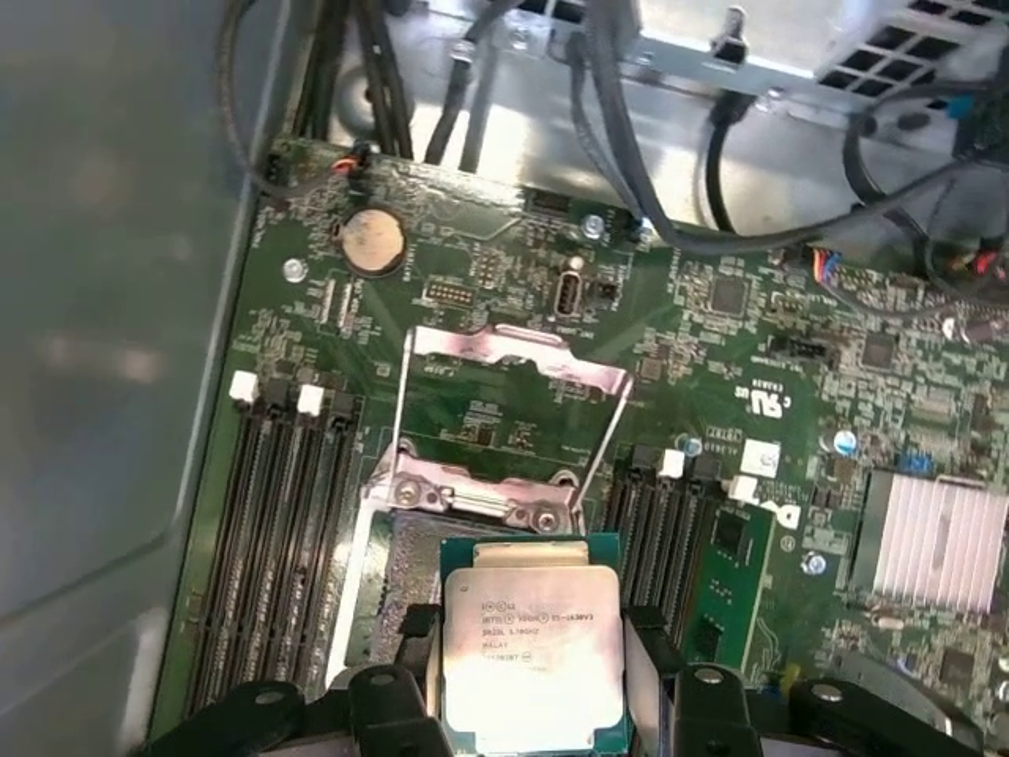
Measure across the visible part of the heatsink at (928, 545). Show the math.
Actual size ≈ 4.2 cm
Edge pixels: (919, 604), (939, 481)
Size in the image = √((939 − 919)² + (604 − 481)²) = 125 px
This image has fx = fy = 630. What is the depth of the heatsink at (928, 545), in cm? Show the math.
Distance = focal length × actual size / size in the image = 630 × 4.2 / 125 = 21.2 cm
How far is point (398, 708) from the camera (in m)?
0.10
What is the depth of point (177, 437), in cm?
18.7
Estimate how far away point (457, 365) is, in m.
0.21
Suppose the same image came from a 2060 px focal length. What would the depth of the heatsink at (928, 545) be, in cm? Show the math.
Distance = focal length × actual size / size in the image = 2060 × 4.2 / 125 = 69.2 cm
